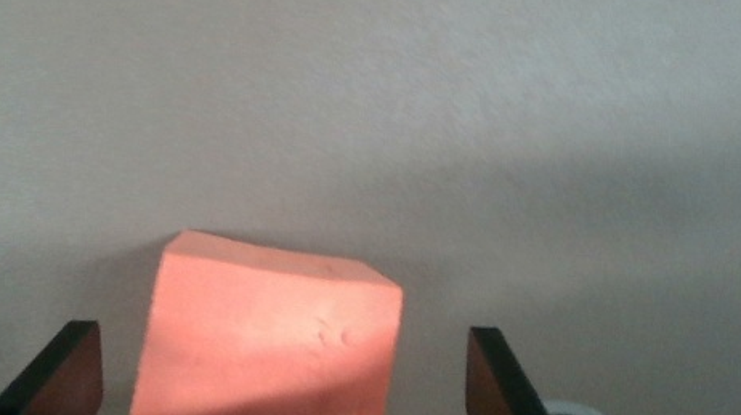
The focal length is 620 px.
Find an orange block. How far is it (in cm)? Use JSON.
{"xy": [267, 356], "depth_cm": 14.9}
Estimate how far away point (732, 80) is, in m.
0.24
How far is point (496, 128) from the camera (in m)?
0.23
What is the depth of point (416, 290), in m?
0.22
